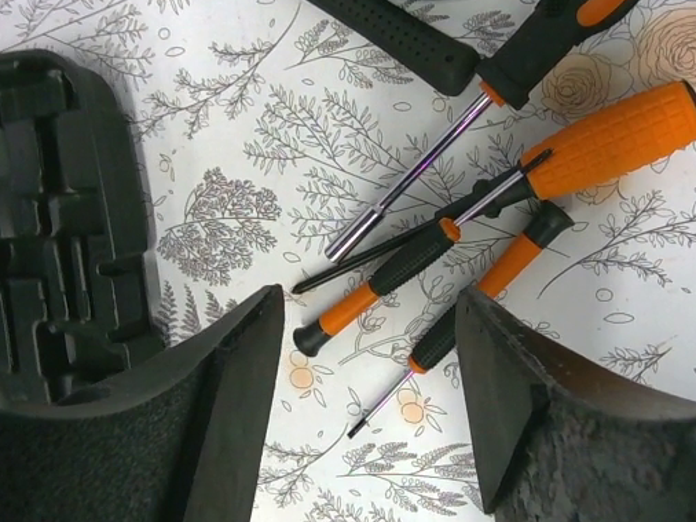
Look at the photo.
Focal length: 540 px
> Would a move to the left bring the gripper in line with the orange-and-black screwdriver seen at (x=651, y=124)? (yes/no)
no
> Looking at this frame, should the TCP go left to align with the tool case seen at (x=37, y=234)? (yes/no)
yes
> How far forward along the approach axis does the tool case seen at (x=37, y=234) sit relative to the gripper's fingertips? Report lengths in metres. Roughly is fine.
about 0.09 m
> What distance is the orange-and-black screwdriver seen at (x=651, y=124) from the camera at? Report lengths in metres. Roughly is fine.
about 0.19 m
